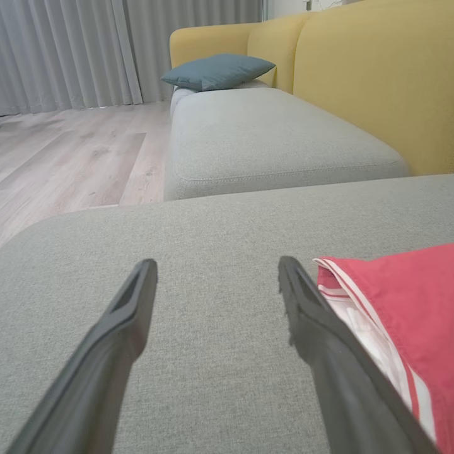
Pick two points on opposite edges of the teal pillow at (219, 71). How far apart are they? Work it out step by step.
Actual span ≈ 63.5 cm
Endpoints: (163, 80), (274, 64)
Span in pixels = √((274 - 163)² + (80 - 64)²) = 112 px
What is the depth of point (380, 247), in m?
0.328
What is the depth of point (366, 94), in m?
0.895
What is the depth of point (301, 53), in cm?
138.9
